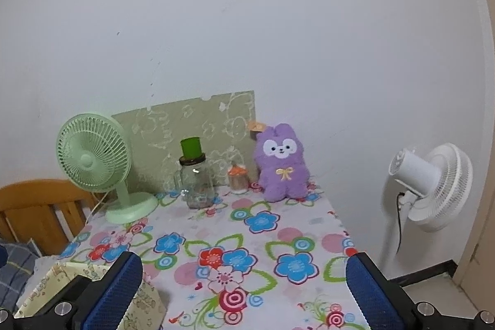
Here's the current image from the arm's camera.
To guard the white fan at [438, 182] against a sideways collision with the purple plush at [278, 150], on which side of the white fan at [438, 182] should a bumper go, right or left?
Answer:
Left.
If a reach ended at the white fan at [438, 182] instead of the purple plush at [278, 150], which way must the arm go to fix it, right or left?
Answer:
Left.
